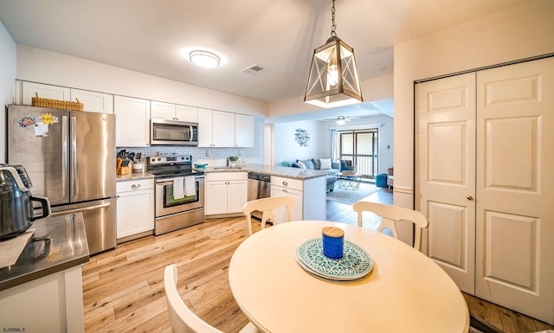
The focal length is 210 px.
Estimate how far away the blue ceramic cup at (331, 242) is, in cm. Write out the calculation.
Edges: (333, 226), (333, 259)
True size ~ 16.5 cm
Size in pixels = 259 - 226 = 33 px
Distance from the camera = focal length * true size / size in pixels = 210 * 16.5 / 33 = 105.0 cm
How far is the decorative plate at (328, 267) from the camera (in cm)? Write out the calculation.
Edges: (295, 256), (373, 263)
True size ~ 37.5 cm
Size in pixels = sqrt((373 - 295)**2 + (263 - 256)**2) = 78 px
Distance from the camera = focal length * true size / size in pixels = 210 * 37.5 / 78 = 101.0 cm
